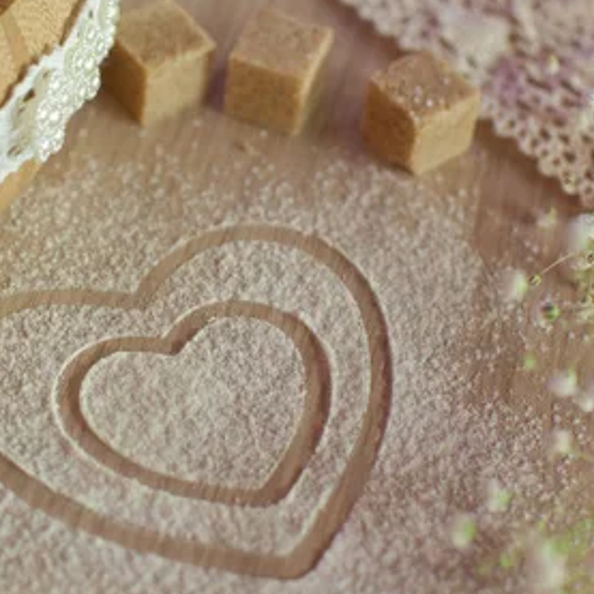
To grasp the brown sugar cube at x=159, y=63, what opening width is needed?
0.7 inches
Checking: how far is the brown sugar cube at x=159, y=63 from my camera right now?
16.5 inches
